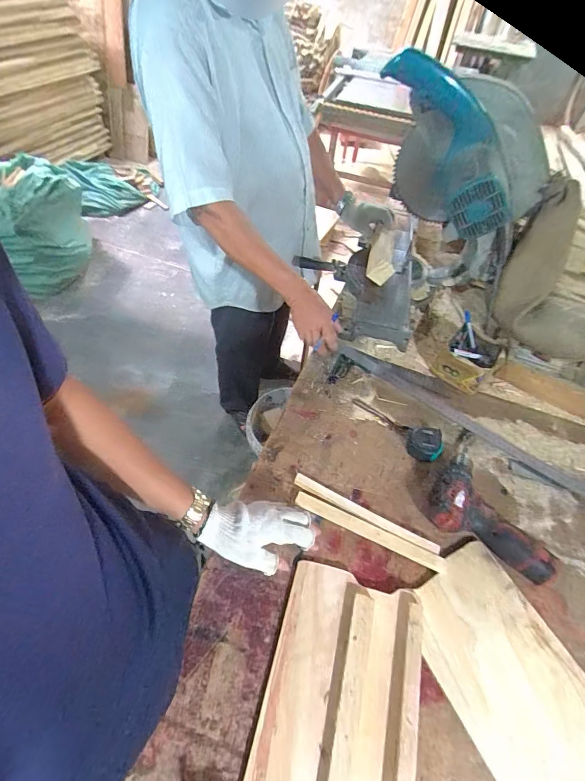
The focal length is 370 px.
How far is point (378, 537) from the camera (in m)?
0.594
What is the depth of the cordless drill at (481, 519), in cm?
61.8
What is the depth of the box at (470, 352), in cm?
80.3
